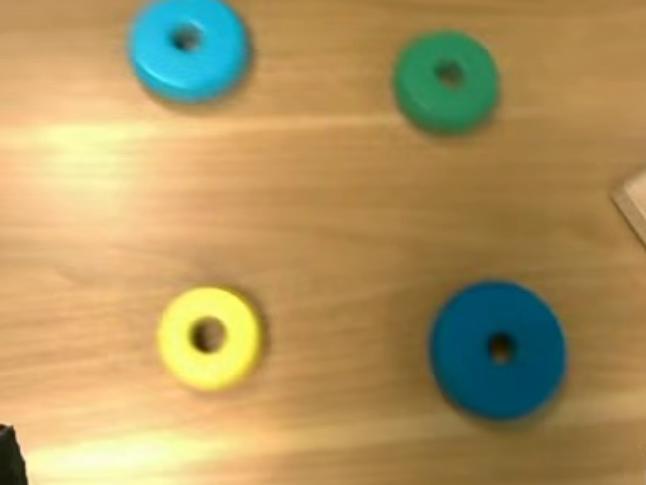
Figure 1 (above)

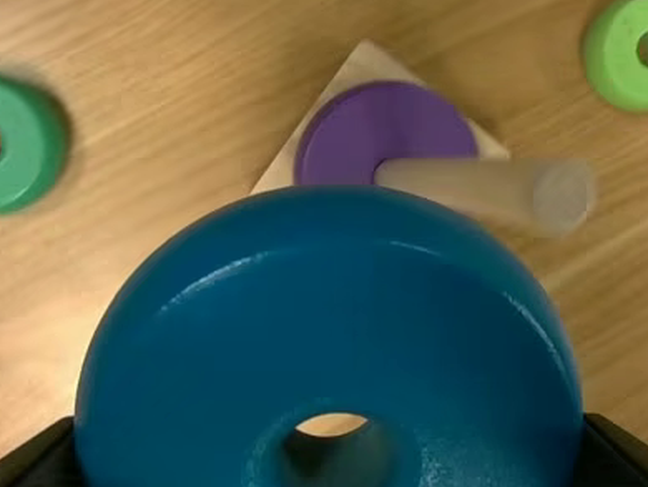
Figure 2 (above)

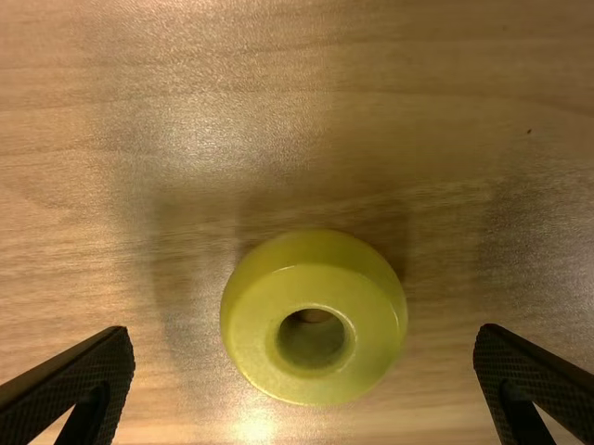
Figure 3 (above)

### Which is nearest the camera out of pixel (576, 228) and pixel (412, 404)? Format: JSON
{"result": "pixel (576, 228)"}

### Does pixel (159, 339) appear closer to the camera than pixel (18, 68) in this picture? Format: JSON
{"result": false}

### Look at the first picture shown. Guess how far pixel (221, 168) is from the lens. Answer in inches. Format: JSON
{"result_in": 13.7}

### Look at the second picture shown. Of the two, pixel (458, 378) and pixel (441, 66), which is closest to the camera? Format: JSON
{"result": "pixel (458, 378)"}

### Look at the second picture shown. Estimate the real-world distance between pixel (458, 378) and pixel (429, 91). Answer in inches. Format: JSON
{"result_in": 7.7}

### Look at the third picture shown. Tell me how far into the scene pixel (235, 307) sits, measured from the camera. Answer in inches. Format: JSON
{"result_in": 3.4}

